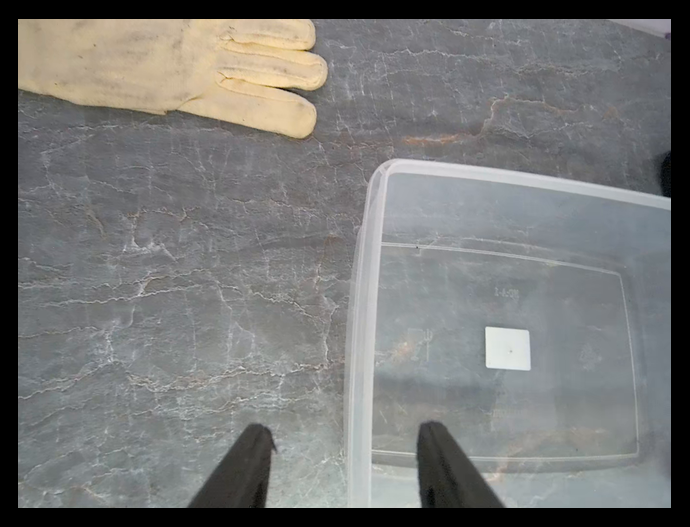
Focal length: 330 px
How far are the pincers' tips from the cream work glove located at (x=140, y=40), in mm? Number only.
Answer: 302
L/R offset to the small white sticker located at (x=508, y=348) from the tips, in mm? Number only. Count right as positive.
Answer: +141
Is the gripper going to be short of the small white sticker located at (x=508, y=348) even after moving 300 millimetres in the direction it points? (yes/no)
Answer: no
